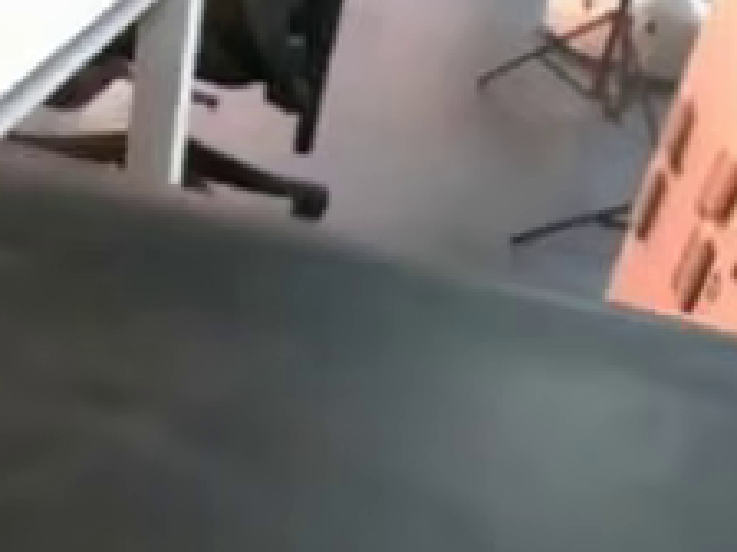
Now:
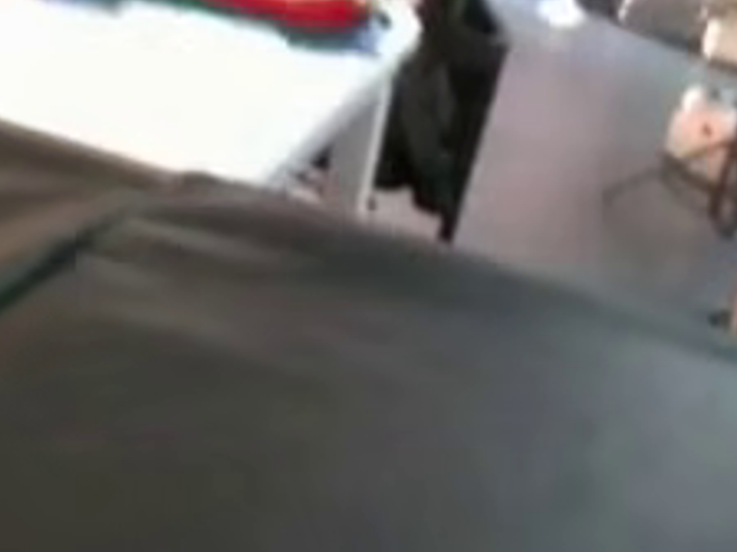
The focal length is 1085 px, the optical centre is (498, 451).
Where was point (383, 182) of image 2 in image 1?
[215, 75]
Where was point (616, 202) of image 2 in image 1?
[493, 87]
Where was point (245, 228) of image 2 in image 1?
out of view
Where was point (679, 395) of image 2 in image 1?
[625, 447]
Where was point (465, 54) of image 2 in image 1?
out of view
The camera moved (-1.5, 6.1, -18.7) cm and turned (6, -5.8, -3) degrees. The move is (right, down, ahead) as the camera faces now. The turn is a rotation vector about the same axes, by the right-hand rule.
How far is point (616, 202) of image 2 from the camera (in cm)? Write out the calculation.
In image 1: (493, 87)
Lens distortion: small
Corrected for the turn = (493, 87) rotated by (-6, 5.8, 3) degrees = (618, 211)
Disparity in y = 211 − 202 = 9 px, too small to triangulate
Estimated depth ≈ 330.4 cm
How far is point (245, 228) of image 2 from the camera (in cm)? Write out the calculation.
In image 1: out of view, so can't triangulate
Estimated depth ≈ 53.3 cm
